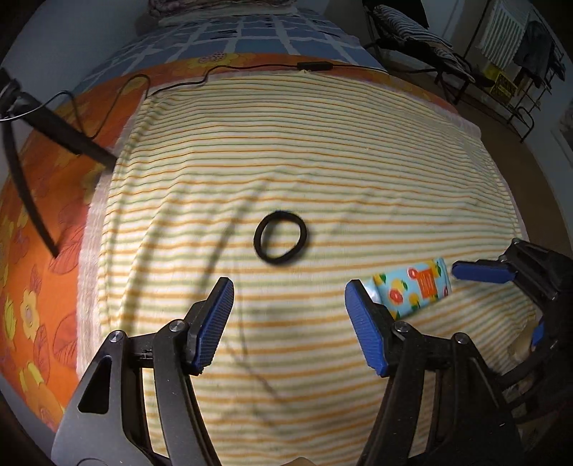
Out of the point at (x=234, y=347) and the point at (x=387, y=200), closest to the camera is the point at (x=234, y=347).
The point at (x=147, y=383) lies at roughly 4.0 inches from the camera.
Taking depth into account, the point at (x=387, y=200) and the point at (x=400, y=313) are 4.0 inches apart.
Between the point at (x=234, y=347) and the point at (x=299, y=109), the distance is 9.4 inches.
Of the point at (x=299, y=109) and the point at (x=400, y=313), the one nearer the lens is the point at (x=400, y=313).
In the real scene, the point at (x=295, y=81) and the point at (x=260, y=330) are separated by 11.2 inches, point to point.
